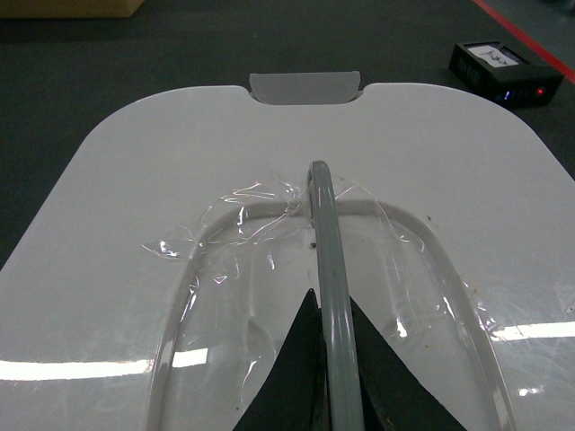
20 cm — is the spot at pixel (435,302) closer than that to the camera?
yes

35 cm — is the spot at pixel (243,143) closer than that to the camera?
yes

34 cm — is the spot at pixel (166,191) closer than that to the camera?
yes

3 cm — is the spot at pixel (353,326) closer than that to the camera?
no

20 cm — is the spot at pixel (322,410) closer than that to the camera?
yes

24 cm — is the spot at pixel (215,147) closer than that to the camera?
yes

